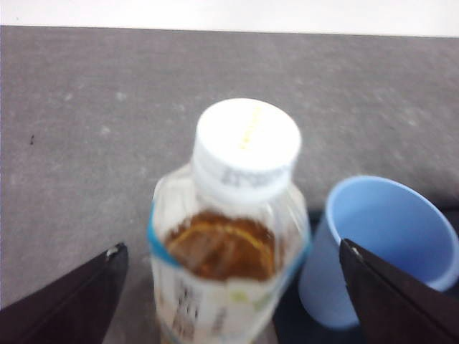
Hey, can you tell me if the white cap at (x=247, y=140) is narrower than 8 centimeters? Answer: yep
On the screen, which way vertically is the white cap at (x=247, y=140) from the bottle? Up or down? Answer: up
